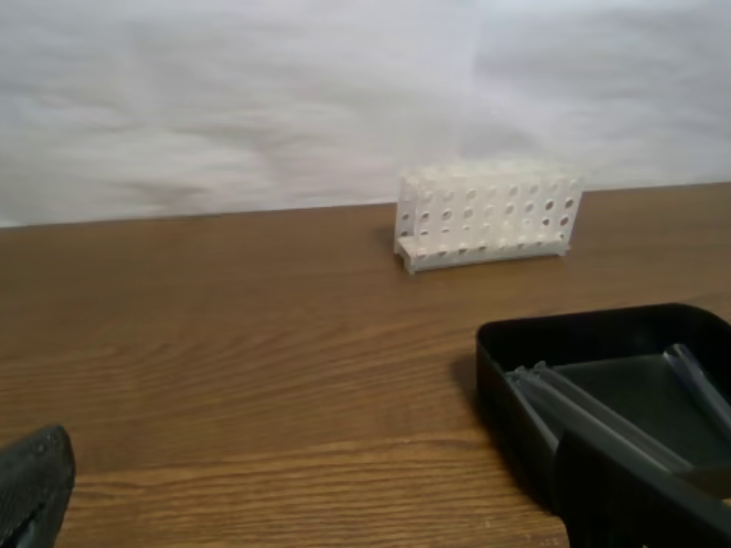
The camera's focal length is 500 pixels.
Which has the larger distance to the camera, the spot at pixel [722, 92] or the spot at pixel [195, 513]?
the spot at pixel [722, 92]
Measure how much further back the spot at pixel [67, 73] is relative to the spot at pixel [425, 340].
0.090 meters
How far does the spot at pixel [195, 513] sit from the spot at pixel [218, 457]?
0.039 meters
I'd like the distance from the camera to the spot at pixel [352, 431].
0.324 meters
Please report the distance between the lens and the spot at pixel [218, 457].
0.299 meters
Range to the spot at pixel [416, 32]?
0.568 meters
